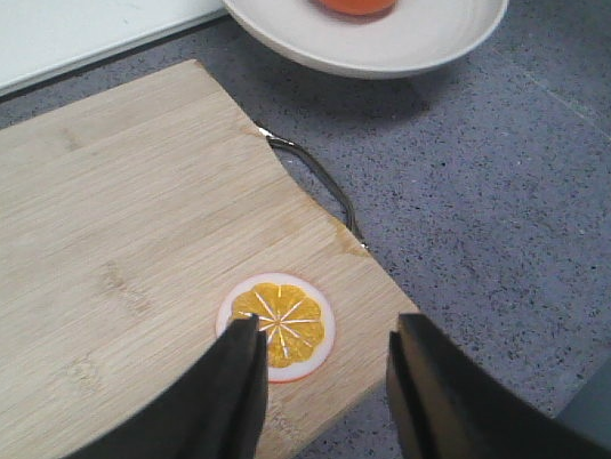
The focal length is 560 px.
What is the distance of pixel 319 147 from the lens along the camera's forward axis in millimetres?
369

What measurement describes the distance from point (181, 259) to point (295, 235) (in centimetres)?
6.2

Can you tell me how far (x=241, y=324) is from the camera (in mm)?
115

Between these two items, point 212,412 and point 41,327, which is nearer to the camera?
point 212,412

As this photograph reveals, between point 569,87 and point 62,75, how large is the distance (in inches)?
14.45

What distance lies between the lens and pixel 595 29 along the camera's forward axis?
471 millimetres

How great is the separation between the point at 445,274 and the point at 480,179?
0.080m

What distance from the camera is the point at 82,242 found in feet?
0.976

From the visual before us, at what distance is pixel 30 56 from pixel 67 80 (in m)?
0.029

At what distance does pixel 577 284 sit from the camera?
1.082 ft

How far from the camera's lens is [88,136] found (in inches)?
13.20

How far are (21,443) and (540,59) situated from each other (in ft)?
1.406

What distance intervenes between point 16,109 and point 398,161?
9.67 inches

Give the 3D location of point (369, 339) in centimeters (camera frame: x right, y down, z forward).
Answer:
(3.2, 5.5, 28.2)

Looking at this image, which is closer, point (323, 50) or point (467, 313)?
point (467, 313)

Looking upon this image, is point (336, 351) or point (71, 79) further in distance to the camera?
point (71, 79)

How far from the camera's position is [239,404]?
0.311 feet

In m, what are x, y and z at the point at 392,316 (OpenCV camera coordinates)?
(0.045, 0.045, 0.290)

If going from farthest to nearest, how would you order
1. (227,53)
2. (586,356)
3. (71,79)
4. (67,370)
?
1. (227,53)
2. (71,79)
3. (586,356)
4. (67,370)

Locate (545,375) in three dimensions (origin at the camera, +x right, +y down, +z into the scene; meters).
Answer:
(0.128, 0.078, 0.298)

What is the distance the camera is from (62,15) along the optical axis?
0.406 meters

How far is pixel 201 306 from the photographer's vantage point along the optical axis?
0.284 metres

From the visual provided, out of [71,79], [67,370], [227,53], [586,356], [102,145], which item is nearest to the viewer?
[67,370]
